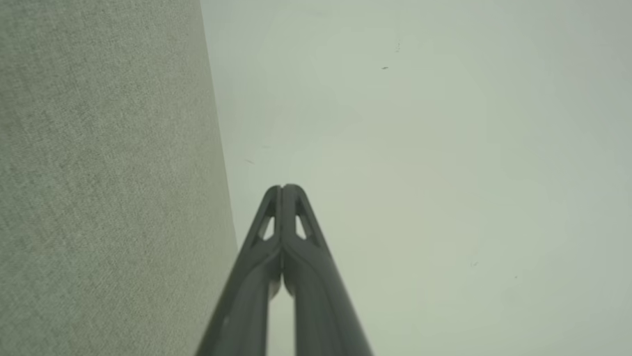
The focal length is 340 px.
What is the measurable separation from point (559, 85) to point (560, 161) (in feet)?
0.427

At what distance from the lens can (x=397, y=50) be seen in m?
0.524

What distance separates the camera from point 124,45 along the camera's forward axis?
0.234 m

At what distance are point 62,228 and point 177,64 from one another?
0.242 m

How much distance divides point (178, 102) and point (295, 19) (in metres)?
0.257

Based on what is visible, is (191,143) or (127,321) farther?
(191,143)

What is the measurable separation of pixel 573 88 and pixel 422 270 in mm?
390

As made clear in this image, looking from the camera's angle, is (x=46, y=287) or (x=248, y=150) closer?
(x=46, y=287)

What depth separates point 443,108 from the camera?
1.806 ft

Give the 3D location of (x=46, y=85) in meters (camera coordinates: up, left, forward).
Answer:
(0.047, 0.135, 0.153)

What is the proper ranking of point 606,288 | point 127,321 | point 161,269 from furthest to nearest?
point 606,288, point 161,269, point 127,321

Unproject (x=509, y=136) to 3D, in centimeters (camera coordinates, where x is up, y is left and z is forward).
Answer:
(6.6, -30.9, 56.8)

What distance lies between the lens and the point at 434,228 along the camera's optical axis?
0.638 meters

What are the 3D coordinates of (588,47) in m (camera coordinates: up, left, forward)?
(0.188, -0.390, 0.510)

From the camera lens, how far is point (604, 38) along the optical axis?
504 mm

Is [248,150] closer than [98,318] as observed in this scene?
No

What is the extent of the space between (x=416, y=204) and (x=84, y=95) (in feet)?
1.781

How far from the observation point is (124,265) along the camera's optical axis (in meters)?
0.223

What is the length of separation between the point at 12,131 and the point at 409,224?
1.954ft

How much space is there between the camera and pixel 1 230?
0.129 meters

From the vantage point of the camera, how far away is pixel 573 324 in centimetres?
73.5

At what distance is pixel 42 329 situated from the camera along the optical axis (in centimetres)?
15.0

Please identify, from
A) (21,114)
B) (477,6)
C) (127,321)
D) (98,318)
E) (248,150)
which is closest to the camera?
(21,114)
